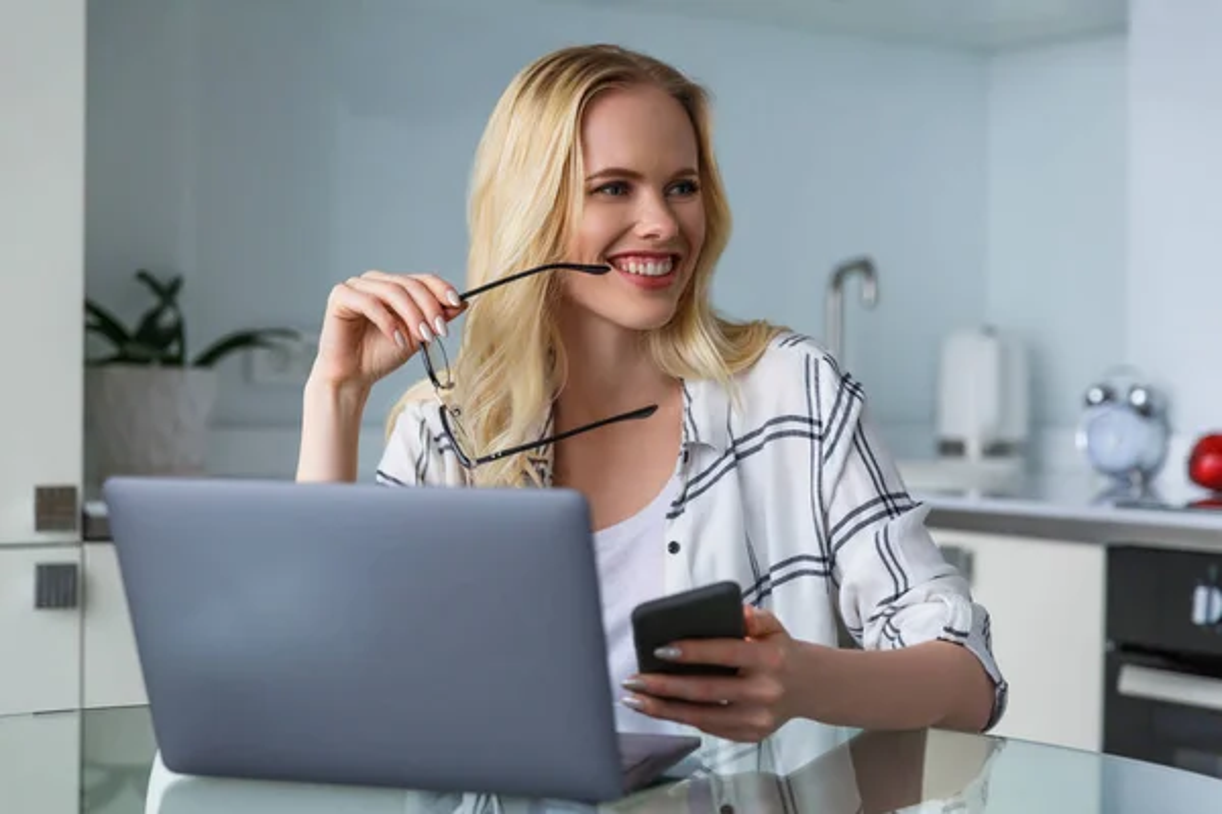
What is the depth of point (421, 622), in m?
1.06
